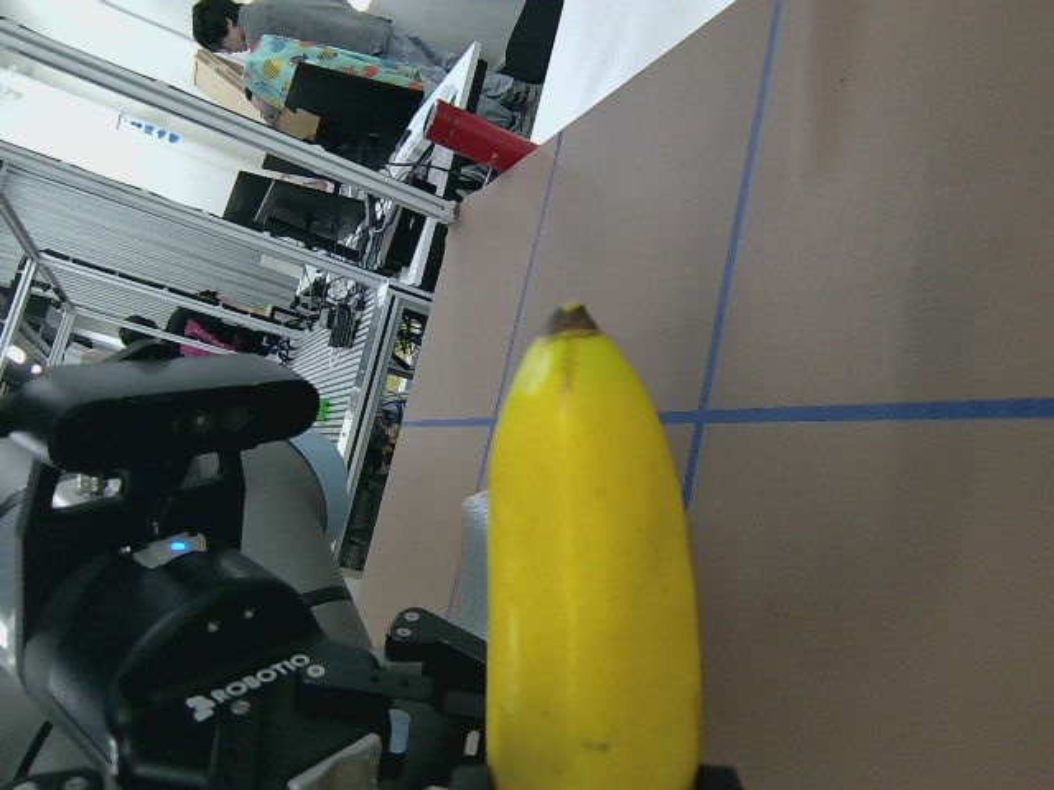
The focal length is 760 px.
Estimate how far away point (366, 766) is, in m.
0.220
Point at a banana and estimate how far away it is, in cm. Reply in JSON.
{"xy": [595, 695], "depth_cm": 13.2}
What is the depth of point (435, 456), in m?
1.102
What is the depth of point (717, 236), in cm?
62.9
